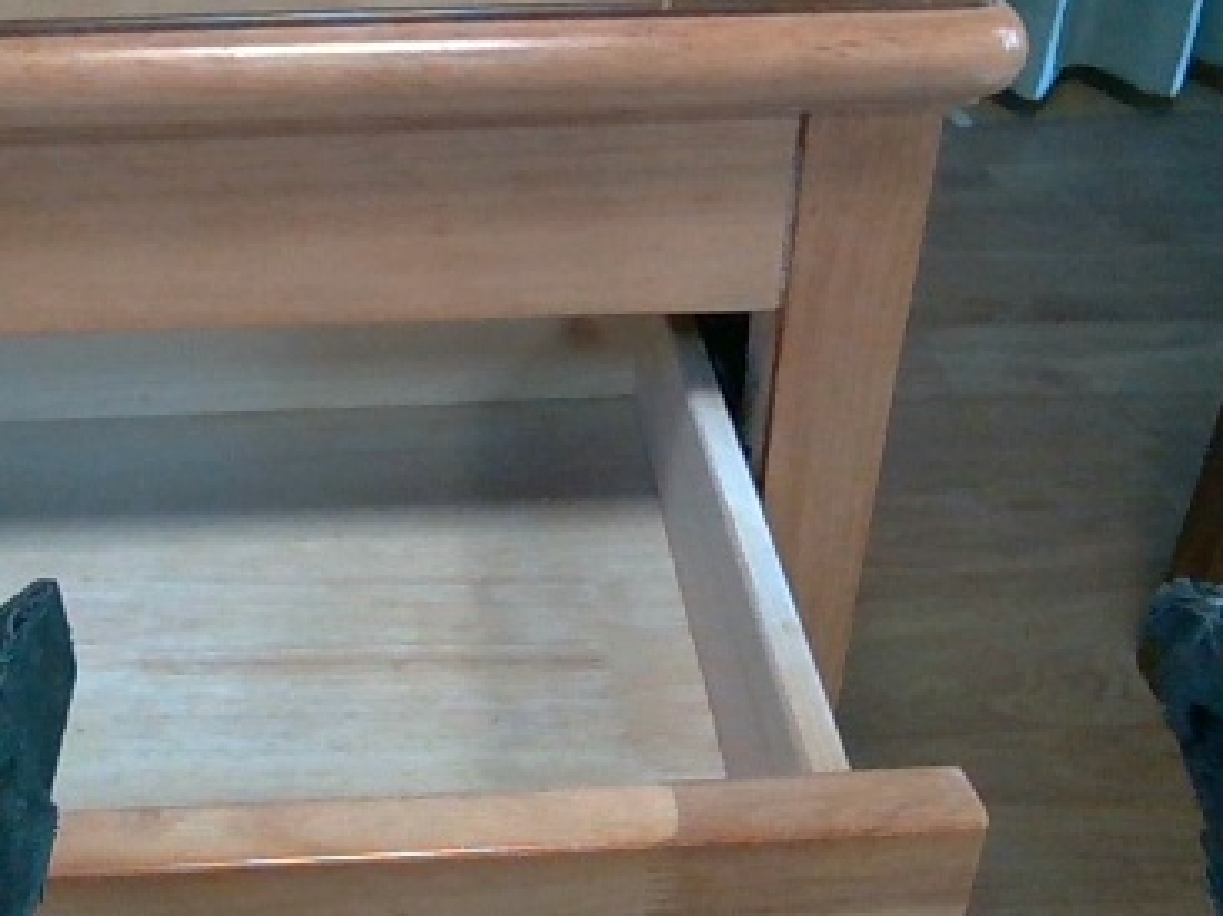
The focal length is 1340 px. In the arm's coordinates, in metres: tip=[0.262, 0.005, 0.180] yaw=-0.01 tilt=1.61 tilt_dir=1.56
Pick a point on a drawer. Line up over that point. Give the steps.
Drawer: pixel (182, 603)
Where the gripper would land: below the image
Gap right in the image ≈ -0.114 m
Gap up in the image ≈ 0.263 m
Image right, in the arm's axes = (cos(yaw), sin(yaw)) = (cos(-0.01), sin(-0.01)) = (1.000, -0.010)
Image up, in the arm's axes = (-sin(yaw), cos(yaw)) = (0.010, 1.000)
Move = gap right * image right + gap up * image up = -0.114 * (1.000, -0.010) + 0.263 * (0.010, 1.000) = (-0.111, 0.264) m
Goal = tip + move = (0.262, 0.005) + (-0.111, 0.264) = (0.151, 0.269) m
Length of the move = sqrt((-0.111)^2 + 0.264^2) = 0.286 m
Lined up before moving (within 0.02 m)? 0.286 >= 0.02, so no
